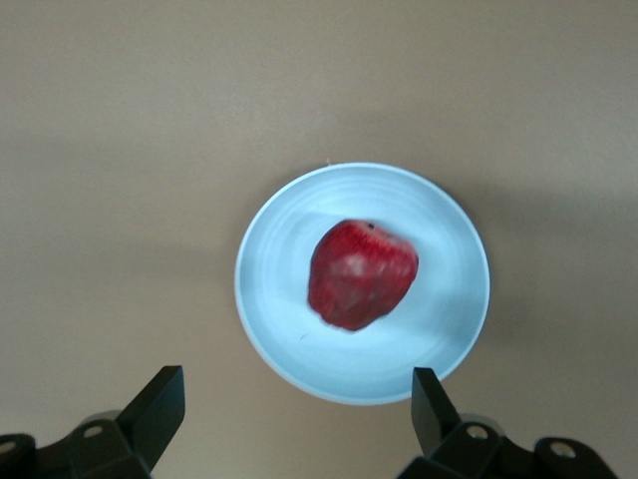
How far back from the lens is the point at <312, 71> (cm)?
29.8 cm.
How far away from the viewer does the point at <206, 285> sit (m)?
0.349 m.
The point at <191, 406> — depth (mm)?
380 mm.
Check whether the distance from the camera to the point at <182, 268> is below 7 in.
No.
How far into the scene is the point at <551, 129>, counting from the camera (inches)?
11.2 in.
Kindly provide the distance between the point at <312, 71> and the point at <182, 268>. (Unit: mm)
202 mm.
